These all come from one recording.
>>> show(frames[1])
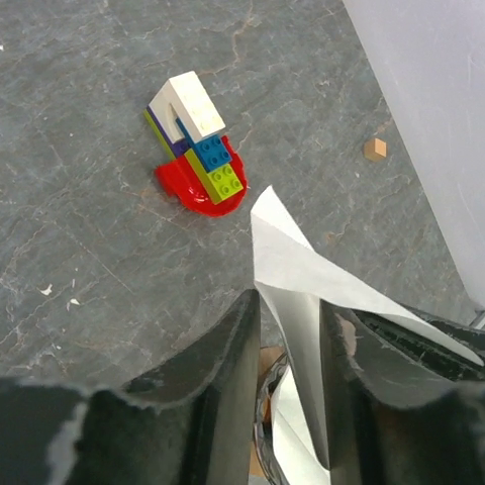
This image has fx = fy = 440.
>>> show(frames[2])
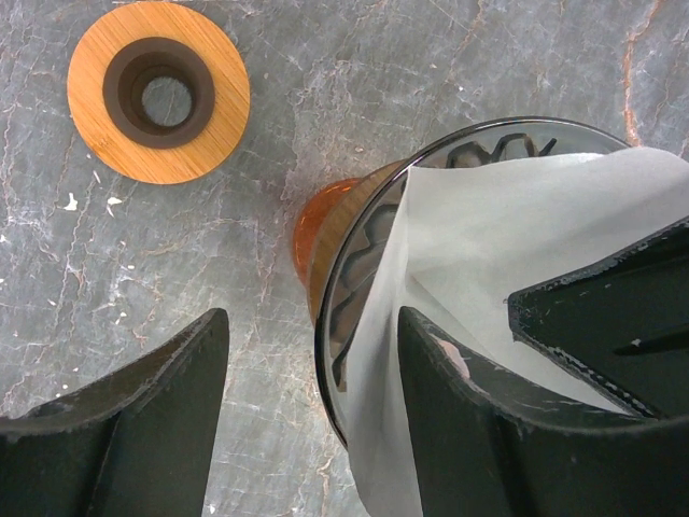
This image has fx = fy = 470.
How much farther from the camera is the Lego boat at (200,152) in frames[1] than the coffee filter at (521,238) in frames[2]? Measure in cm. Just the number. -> 29.9
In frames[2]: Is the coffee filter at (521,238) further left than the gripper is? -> No
